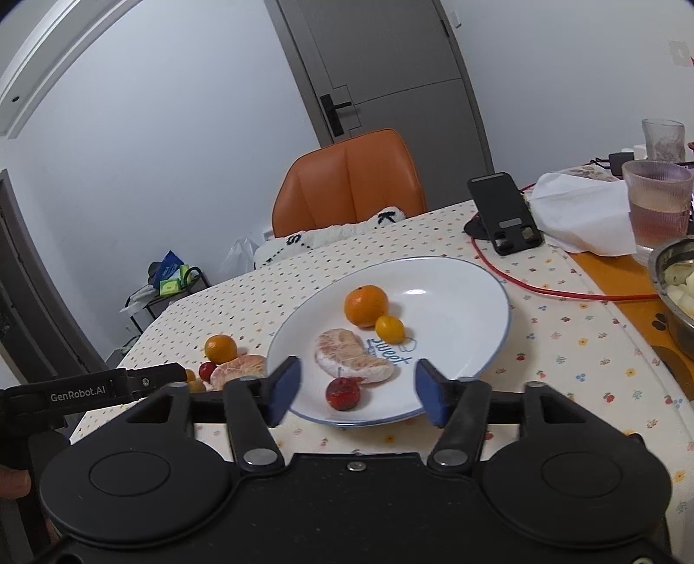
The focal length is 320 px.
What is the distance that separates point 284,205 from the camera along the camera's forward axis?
91.0 centimetres

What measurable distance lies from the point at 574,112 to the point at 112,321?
314.9 centimetres

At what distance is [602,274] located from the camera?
9.97 inches

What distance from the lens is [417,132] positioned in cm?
156.3

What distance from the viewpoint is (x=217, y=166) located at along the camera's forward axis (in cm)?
162.8

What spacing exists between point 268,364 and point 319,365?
4.3cm

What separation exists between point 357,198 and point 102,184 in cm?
191.9

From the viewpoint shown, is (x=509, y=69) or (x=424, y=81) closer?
(x=509, y=69)

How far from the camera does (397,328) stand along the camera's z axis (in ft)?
0.895

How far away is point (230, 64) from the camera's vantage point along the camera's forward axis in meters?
1.355

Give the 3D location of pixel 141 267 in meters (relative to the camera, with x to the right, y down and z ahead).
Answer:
(-1.507, -0.135, 1.902)

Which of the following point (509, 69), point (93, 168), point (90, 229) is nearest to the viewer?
point (509, 69)

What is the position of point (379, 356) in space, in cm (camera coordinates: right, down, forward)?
(1.9, 5.9, 27.3)

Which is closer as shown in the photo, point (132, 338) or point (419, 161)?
point (419, 161)

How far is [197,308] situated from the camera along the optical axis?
0.550 m

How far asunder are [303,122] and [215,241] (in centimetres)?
88.2

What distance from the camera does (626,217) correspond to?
0.217 metres
